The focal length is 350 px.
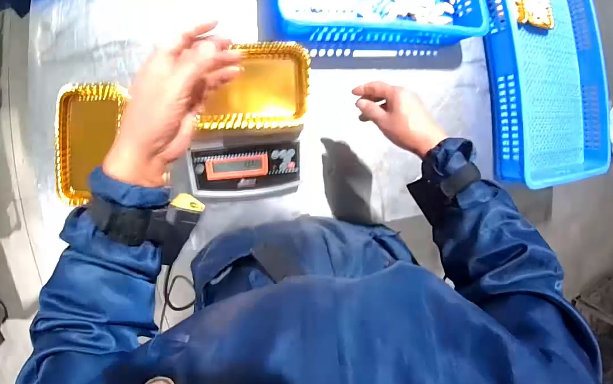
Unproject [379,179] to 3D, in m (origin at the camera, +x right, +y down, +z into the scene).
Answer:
(0.140, -0.023, 0.664)

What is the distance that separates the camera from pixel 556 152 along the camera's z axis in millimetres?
741

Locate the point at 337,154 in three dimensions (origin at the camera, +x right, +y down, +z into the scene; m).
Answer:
(0.057, -0.067, 0.632)

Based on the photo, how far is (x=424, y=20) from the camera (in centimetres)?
61.1

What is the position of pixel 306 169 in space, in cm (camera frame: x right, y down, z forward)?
(0.0, -4.2, 64.3)

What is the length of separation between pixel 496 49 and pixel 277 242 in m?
0.642

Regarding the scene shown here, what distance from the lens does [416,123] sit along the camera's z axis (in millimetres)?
422

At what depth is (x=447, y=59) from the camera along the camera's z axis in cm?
65.6

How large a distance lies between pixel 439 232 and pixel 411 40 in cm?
40.5

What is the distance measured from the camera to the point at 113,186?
267 millimetres

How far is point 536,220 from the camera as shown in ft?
5.655

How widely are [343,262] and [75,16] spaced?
628 mm

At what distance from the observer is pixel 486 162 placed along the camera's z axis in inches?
27.32

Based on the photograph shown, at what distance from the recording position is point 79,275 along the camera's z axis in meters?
0.266

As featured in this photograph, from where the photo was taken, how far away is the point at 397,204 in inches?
26.40
